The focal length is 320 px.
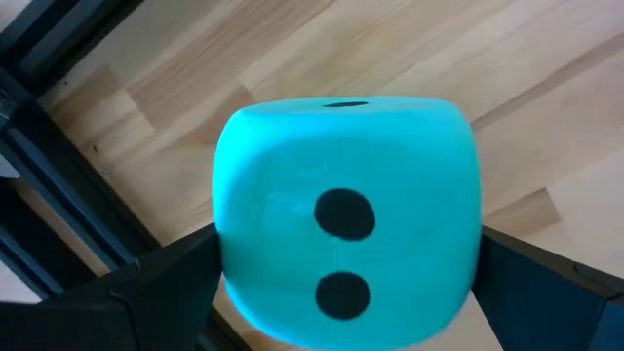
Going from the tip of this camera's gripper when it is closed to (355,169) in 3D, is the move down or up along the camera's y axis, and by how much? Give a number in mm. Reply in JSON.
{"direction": "up", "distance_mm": 21}

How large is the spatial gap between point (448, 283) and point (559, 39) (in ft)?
0.40

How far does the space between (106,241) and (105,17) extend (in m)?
0.12

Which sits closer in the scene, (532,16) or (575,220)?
(532,16)

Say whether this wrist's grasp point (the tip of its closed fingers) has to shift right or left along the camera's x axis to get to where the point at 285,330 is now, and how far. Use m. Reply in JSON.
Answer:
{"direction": "left", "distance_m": 0.019}

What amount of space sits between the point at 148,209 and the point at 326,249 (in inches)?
5.39

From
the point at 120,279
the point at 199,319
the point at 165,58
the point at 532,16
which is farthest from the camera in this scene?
the point at 165,58

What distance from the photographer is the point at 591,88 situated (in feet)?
0.46

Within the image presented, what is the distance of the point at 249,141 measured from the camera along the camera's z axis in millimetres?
84

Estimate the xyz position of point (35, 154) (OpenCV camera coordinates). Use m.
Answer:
(-0.146, -0.013, 0.164)

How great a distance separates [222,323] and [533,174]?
0.20 metres

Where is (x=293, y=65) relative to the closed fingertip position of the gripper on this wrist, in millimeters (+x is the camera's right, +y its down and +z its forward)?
(-20, -72, 39)

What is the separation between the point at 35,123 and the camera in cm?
16.5

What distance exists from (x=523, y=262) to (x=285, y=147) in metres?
0.07

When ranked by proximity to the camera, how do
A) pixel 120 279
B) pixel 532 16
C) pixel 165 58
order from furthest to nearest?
pixel 165 58 > pixel 532 16 > pixel 120 279

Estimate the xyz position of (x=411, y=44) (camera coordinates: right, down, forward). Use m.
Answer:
(0.043, -0.060, 0.140)

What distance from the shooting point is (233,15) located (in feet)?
0.47

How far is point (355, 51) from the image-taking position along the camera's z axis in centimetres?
14.3

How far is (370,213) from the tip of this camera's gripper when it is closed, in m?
0.03

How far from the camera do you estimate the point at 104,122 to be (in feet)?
0.55

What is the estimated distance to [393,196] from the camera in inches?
3.24

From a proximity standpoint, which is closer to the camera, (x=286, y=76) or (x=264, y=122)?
(x=264, y=122)

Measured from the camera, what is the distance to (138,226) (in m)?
0.18

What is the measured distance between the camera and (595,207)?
0.514ft

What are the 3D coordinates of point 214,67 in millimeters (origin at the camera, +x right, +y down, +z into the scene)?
(-48, -53, 152)

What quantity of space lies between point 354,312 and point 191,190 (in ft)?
0.39
